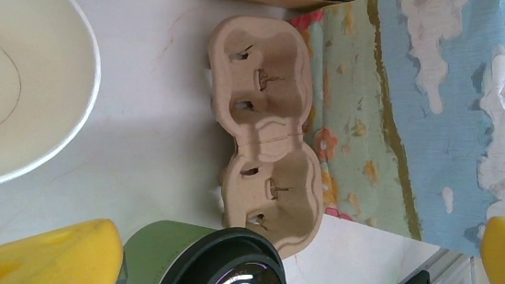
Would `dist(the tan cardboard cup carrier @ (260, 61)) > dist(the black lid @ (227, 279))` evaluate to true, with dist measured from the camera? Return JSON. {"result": "yes"}
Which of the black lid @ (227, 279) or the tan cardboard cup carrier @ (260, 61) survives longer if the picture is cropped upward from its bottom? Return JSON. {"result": "the tan cardboard cup carrier"}
